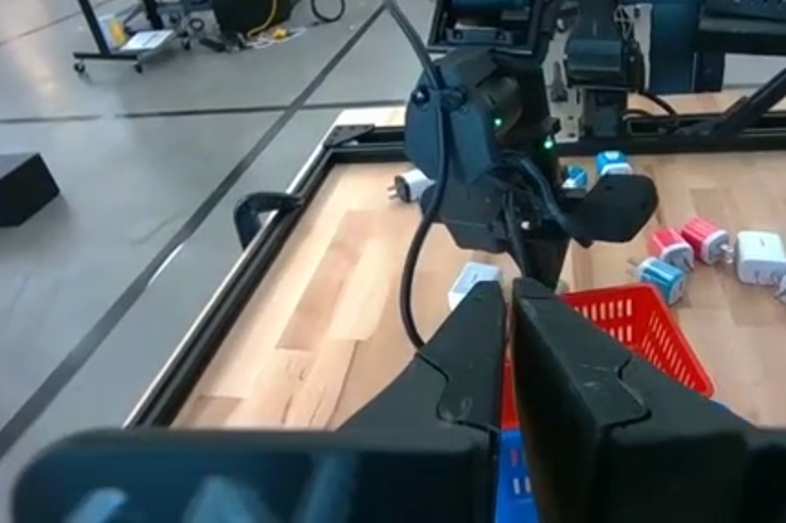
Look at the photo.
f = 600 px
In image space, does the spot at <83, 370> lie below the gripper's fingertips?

Yes.

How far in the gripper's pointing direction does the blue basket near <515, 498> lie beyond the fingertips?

194 millimetres.

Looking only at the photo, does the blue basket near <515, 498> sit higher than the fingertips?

No.

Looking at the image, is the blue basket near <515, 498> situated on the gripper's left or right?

Right.

